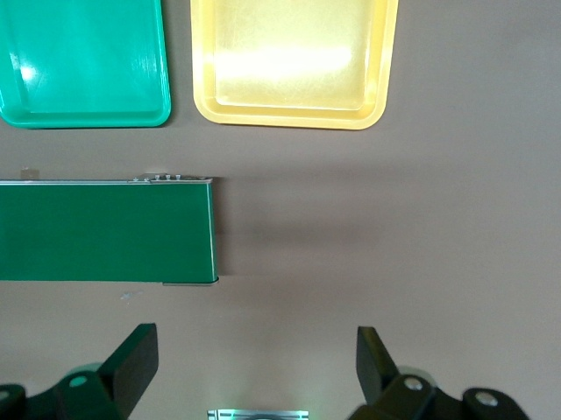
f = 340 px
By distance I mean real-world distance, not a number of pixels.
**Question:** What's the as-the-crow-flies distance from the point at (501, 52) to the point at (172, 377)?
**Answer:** 76.3 cm

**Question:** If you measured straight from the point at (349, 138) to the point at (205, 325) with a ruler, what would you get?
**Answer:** 40.6 cm

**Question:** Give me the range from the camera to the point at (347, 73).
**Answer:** 47.6 cm

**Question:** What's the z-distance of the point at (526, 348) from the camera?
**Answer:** 59.8 cm

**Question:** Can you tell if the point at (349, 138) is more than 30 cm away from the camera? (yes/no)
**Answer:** Yes

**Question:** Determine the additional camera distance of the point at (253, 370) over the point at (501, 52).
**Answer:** 16.9 cm

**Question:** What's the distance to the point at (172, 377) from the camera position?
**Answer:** 64.3 cm

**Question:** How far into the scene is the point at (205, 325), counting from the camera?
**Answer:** 60.6 cm

